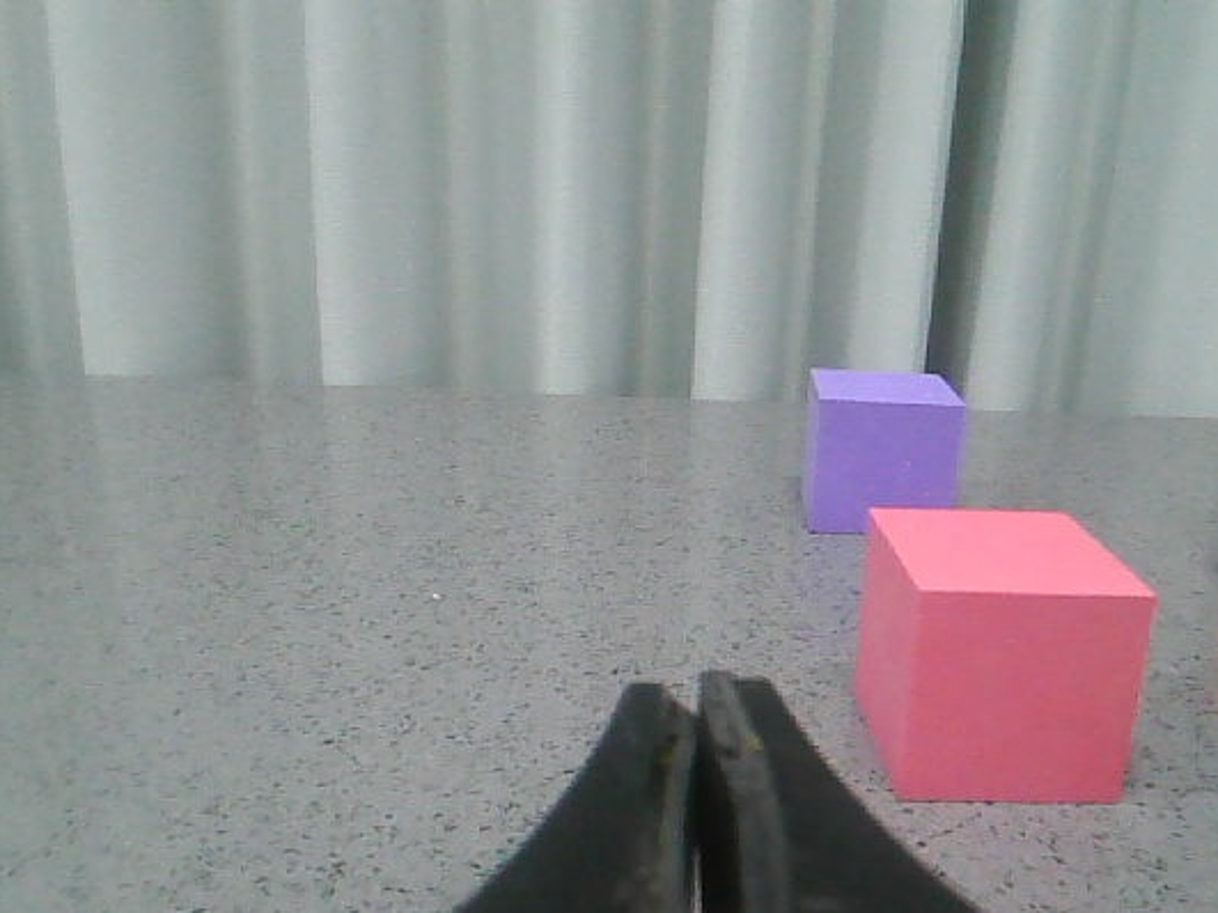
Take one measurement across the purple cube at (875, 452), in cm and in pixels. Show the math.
True span ≈ 6.4 cm
Edges: (807, 449), (958, 456)
Span in the image = √((958 − 807)² + (456 − 449)²) = 151 px
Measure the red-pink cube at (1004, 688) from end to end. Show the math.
True span ≈ 8.2 cm
Edges: (1001, 798), (1009, 512)
Span in the image = √((1009 − 1001)² + (798 − 512)²) = 286 px
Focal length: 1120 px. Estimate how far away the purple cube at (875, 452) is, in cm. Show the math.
Distance = focal length × true span / span in the image = 1120 × 6.4 / 151 = 47.5 cm
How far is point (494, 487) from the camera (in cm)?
52.8
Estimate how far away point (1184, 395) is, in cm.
73.4
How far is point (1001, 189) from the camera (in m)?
0.688
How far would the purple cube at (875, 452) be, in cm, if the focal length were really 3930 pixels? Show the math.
Distance = focal length × true span / span in the image = 3930 × 6.4 / 151 = 166.6 cm
